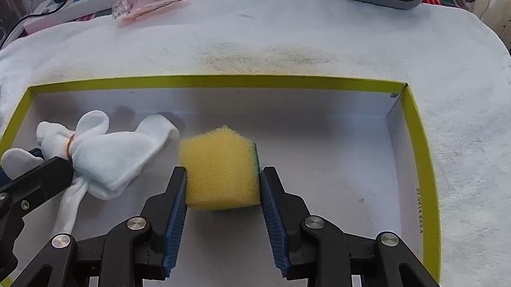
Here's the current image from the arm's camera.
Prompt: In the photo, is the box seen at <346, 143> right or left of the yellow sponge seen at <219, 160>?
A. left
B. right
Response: B

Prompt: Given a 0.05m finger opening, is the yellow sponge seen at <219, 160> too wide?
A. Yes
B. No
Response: B

